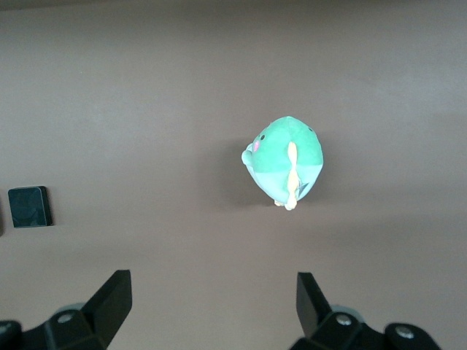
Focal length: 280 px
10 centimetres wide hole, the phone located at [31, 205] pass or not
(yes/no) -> Yes.
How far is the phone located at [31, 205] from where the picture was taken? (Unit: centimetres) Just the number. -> 58.0
